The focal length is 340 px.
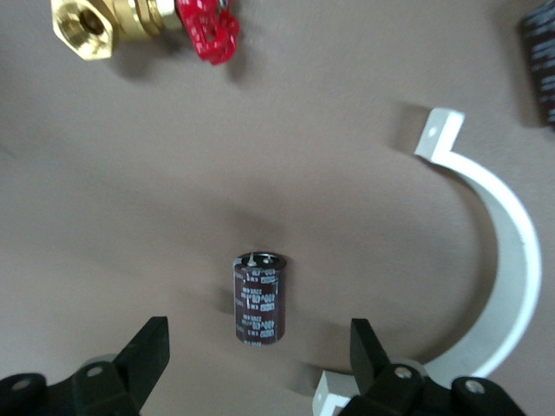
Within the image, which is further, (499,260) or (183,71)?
(499,260)

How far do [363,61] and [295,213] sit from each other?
90mm

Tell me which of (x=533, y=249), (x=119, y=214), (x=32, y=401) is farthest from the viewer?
(x=119, y=214)

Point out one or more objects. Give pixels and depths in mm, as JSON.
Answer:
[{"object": "electrolytic capacitor", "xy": [260, 299], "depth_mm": 184}]

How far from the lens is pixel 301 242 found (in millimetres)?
203

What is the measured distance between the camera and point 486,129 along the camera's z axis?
0.18 metres

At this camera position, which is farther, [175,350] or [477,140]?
[175,350]

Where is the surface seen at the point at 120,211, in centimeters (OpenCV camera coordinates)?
(-9.5, 0.0, 19.9)

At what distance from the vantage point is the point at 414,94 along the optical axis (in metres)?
0.18

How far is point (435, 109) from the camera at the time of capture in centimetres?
17.5

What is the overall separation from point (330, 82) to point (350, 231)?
0.09 meters

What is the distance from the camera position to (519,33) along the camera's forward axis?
17.0 centimetres

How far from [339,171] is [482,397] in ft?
0.41

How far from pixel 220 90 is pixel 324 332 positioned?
16.1cm

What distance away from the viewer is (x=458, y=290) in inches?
8.21

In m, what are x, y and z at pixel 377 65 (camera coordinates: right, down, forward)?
(0.051, -0.077, 0.175)

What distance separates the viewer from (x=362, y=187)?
19.3 cm

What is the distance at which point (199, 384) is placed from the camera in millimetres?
231
